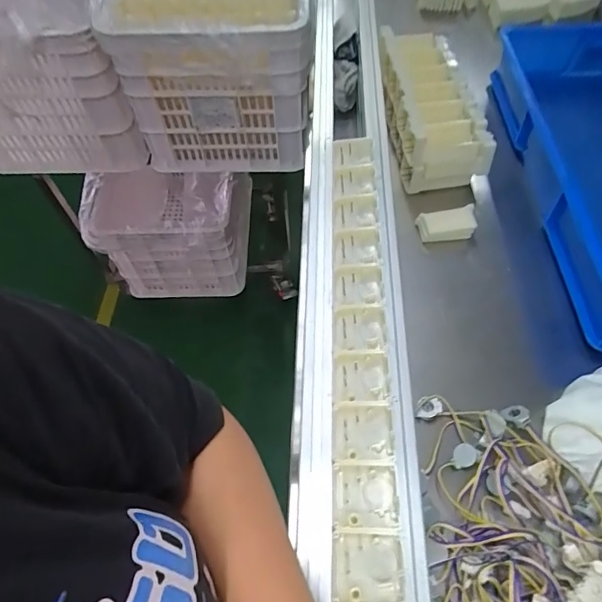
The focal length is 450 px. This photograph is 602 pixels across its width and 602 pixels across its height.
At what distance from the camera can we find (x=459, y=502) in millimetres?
462

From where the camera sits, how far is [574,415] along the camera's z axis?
49.7 centimetres

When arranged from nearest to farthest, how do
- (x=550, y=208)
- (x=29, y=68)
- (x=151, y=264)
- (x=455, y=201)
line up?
(x=550, y=208) → (x=455, y=201) → (x=29, y=68) → (x=151, y=264)

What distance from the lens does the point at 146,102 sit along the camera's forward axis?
0.887 m

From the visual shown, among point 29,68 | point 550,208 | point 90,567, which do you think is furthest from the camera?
point 29,68

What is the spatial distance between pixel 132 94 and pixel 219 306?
2.507 ft

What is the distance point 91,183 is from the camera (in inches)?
50.17

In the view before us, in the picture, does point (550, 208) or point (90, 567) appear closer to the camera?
point (90, 567)

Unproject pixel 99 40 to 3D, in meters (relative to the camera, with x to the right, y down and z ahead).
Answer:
(-0.367, -0.476, 0.824)

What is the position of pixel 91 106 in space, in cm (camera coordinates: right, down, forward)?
(-41.2, -38.1, 88.5)

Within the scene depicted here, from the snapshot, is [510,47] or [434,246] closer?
[434,246]

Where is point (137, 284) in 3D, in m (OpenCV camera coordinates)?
(-0.506, -0.052, 1.401)

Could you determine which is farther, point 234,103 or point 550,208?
point 234,103

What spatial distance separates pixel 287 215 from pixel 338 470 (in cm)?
138.3

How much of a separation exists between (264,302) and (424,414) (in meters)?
1.050

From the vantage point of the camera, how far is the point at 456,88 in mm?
756

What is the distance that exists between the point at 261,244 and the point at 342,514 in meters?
1.481

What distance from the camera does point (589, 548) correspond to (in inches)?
17.63

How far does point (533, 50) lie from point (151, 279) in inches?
43.62

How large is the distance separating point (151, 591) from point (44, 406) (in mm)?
99

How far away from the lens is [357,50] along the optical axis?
0.760 metres

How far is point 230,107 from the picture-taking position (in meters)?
0.923

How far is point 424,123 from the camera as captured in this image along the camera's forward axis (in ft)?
2.161
